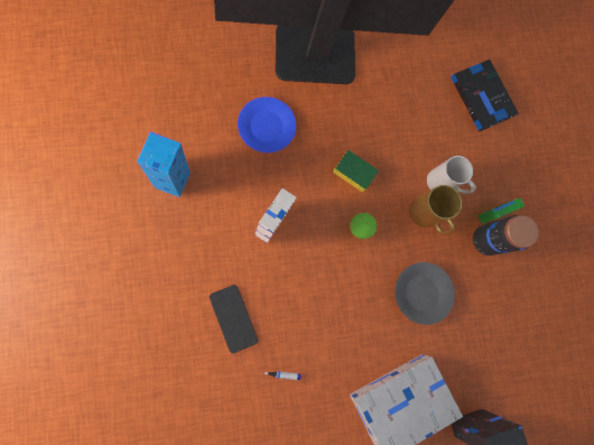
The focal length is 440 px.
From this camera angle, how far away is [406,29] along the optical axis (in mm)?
1123

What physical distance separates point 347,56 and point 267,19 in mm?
267

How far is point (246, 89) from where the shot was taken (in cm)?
118.2

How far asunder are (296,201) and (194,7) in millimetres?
601

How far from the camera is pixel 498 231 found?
1.08m

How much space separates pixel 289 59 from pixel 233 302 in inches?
26.13

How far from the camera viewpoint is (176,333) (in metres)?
1.04

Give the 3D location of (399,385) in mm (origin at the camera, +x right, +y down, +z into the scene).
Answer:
(242, 385, 1039)

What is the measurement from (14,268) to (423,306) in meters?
1.01

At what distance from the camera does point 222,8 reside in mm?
1028

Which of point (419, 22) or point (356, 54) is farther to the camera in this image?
point (356, 54)

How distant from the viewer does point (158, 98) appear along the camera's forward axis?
3.746 feet

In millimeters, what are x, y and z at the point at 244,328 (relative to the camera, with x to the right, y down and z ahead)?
(-128, 261, 1060)

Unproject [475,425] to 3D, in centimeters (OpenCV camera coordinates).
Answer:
(41.5, 47.4, 102.9)

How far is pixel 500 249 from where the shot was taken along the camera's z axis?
1.10m

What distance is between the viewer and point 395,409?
1027 mm

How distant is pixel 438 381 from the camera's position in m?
1.05

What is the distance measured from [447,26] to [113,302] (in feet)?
3.89

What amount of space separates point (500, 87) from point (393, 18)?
1.324ft
